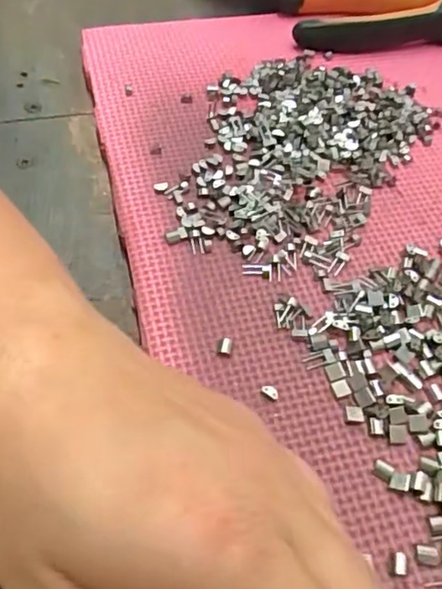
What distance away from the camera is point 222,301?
24.7 cm

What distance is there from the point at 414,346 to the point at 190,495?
0.494 ft

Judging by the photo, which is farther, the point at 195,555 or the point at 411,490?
the point at 411,490

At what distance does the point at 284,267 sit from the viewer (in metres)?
0.259

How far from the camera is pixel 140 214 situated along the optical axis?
26.9cm

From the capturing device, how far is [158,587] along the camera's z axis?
11.1cm

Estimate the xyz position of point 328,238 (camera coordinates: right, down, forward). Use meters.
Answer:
(0.049, -0.026, 0.270)

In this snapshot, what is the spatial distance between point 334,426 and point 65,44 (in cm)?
28.4

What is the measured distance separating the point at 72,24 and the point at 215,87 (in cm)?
12.3

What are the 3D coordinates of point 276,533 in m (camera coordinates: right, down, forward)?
(0.011, 0.049, 0.122)

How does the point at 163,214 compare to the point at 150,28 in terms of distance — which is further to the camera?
the point at 150,28

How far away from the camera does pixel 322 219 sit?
276 millimetres

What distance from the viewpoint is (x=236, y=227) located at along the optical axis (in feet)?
0.871

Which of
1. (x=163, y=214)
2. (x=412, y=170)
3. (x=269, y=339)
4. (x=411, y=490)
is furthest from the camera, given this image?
(x=412, y=170)

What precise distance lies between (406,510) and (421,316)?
0.081 meters

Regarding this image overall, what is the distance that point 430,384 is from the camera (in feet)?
0.766

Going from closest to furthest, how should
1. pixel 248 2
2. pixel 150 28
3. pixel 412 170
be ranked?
1. pixel 412 170
2. pixel 150 28
3. pixel 248 2

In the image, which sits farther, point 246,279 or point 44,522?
point 246,279

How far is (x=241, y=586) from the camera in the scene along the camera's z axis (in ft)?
0.367

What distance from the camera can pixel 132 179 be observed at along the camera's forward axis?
0.281m

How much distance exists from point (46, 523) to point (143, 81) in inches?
10.35

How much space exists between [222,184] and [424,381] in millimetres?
127

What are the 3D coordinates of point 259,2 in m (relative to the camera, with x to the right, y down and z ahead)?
(0.026, -0.202, 0.391)
